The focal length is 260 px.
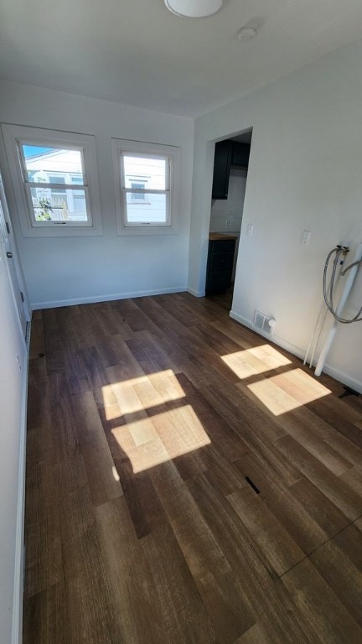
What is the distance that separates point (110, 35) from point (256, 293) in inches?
101

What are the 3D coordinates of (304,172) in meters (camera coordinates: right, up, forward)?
(1.10, 1.34, 2.35)

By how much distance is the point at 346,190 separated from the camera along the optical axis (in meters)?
2.06

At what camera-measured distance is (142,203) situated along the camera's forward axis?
12.5 ft

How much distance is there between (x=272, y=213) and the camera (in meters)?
2.74

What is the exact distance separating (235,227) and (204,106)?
2.22 meters

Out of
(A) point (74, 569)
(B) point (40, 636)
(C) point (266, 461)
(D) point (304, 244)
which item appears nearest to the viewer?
(B) point (40, 636)

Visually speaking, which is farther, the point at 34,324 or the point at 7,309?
the point at 34,324

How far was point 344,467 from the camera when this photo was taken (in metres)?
1.56

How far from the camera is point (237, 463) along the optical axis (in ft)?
5.12

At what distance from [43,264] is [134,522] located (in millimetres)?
3190

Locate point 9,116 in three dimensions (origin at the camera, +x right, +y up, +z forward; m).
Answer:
(-1.83, 2.19, 2.81)

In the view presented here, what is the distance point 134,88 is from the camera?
275 centimetres

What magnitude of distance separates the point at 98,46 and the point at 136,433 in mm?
2888

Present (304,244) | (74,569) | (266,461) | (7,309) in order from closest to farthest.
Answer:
(74,569) → (266,461) → (7,309) → (304,244)

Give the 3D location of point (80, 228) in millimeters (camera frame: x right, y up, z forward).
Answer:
(-1331, 1242, 3502)

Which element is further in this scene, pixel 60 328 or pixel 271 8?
pixel 60 328

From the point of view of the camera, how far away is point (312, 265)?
2.44 m

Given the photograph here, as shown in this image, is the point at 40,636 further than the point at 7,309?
No

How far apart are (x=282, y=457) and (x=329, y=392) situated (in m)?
0.89

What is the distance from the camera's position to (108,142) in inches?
130

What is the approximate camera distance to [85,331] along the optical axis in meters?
3.09

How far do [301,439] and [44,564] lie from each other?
152cm
